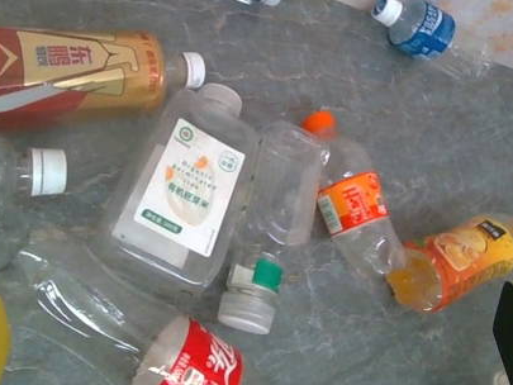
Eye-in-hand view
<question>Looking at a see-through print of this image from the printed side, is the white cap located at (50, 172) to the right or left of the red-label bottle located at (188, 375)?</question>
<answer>Left.</answer>
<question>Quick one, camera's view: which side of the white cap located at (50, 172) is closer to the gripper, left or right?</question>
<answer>Right.</answer>
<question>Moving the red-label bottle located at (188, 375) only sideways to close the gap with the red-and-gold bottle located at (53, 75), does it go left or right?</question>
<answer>Left.</answer>
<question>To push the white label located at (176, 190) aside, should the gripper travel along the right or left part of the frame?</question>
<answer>Left.</answer>
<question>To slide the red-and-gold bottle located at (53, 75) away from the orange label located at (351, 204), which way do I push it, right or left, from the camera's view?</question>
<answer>Left.</answer>
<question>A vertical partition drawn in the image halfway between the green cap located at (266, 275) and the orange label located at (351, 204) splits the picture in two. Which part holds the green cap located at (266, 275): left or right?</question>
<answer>Left.</answer>
